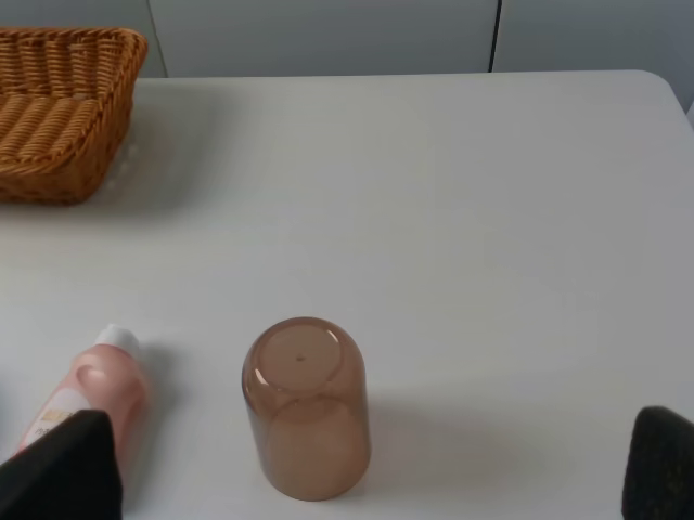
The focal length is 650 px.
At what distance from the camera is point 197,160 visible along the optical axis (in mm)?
576

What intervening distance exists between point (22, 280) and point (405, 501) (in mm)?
321

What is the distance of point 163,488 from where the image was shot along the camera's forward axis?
1.234 feet

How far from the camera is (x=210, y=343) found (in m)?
0.443

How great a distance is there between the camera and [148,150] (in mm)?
588

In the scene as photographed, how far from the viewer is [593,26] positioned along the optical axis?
72.4 cm

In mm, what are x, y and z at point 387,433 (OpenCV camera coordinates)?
(26, 102, 394)

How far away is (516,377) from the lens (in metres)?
0.418

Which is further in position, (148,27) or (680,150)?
(148,27)

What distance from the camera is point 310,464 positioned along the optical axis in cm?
33.5

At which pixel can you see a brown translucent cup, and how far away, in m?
(306,406), 0.309 m

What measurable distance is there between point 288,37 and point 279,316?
434 millimetres

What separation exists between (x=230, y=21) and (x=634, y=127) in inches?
17.98

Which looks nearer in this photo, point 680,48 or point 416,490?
point 416,490

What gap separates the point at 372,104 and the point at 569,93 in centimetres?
18.8

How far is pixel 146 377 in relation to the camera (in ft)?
1.400

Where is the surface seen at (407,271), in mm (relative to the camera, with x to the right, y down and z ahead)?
(46, 5, 482)

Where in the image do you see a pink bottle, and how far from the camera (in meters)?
[88,395], 0.376 meters
